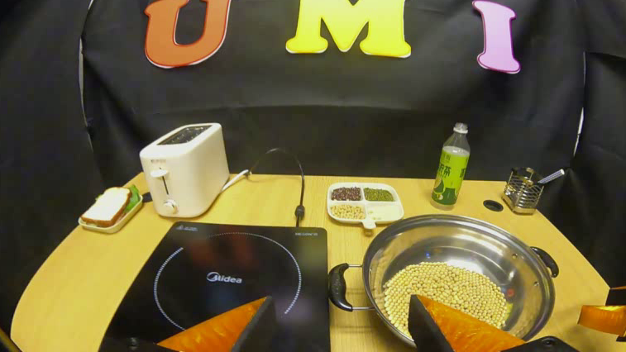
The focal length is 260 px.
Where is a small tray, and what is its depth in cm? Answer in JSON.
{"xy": [382, 212], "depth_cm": 50.8}
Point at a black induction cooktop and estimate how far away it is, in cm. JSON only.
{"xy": [217, 266], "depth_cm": 29.8}
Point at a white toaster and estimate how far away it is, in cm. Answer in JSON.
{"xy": [183, 159], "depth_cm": 39.6}
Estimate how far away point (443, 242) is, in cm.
38.8
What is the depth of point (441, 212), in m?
0.53
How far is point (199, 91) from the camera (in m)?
0.58
